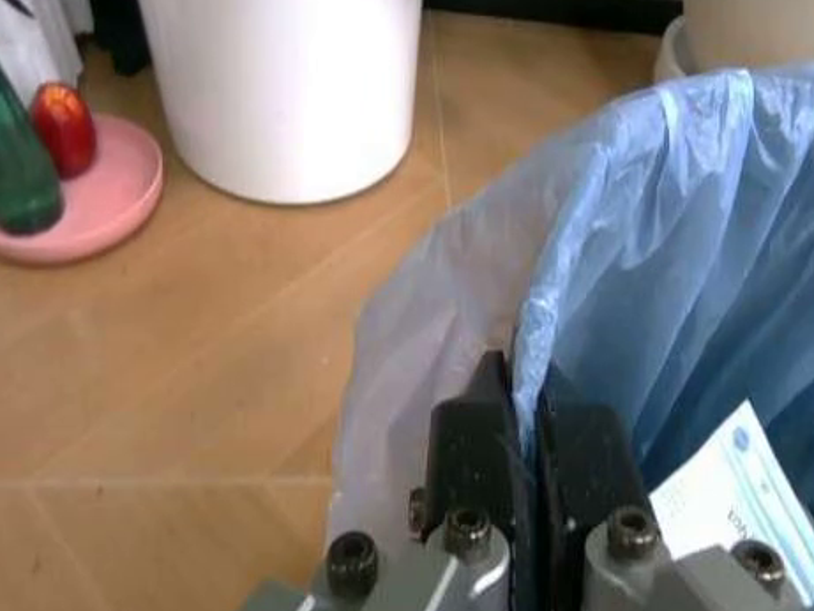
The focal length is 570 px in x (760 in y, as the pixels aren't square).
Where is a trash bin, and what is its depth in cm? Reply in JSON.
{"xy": [286, 57], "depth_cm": 62.2}
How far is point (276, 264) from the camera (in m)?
0.677
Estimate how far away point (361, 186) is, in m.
0.755
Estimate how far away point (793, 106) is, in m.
0.176
